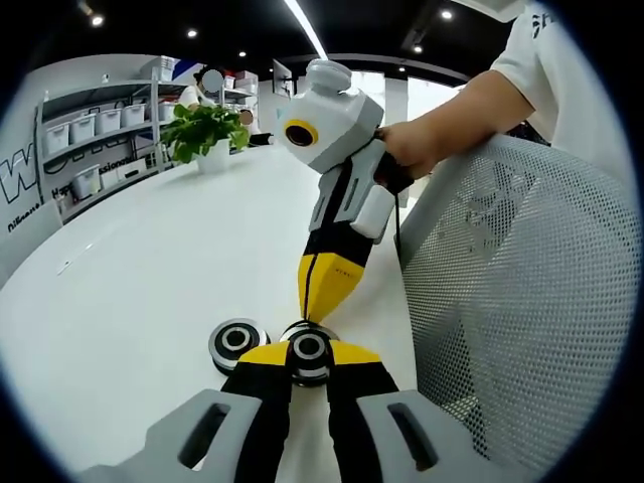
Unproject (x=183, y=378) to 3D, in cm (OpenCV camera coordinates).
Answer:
(-9.6, 9.6, 10.9)

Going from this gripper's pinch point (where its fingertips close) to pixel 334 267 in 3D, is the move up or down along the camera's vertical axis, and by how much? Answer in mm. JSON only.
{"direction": "up", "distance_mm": 45}

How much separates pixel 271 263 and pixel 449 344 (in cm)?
20.0

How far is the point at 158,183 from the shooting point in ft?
2.288

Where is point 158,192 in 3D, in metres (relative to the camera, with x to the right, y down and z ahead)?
(-0.536, -0.178, 0.557)

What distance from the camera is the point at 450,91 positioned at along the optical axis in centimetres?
390.5

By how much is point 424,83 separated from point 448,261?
21.273 ft

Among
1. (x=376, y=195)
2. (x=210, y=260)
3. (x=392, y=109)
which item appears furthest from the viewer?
(x=392, y=109)

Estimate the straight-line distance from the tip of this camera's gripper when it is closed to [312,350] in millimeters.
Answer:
15

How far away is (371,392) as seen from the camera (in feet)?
0.201

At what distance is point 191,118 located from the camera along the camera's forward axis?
0.611 m

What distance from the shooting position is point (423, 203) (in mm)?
262

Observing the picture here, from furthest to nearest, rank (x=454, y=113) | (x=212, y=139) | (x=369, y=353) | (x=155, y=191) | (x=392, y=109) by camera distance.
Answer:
1. (x=392, y=109)
2. (x=212, y=139)
3. (x=155, y=191)
4. (x=454, y=113)
5. (x=369, y=353)

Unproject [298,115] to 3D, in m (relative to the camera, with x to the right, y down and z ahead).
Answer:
(-0.014, -0.096, 0.135)

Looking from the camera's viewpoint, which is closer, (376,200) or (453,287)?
(376,200)

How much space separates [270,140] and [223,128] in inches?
52.25

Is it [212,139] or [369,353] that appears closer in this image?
[369,353]

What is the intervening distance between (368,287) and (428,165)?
14.2cm

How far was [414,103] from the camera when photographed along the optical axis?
4.363 metres

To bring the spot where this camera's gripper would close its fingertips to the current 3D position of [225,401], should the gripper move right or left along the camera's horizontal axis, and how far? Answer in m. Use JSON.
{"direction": "left", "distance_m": 0.033}

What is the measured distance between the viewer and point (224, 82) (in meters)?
2.699

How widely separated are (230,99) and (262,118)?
1.602m

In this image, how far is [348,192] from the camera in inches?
5.61

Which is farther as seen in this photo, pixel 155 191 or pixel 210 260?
pixel 155 191

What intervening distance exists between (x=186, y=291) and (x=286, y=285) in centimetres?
10.6

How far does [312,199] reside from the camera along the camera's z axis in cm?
41.6

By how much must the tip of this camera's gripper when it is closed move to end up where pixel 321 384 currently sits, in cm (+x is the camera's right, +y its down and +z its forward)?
(-0.1, 3.2, 0.2)
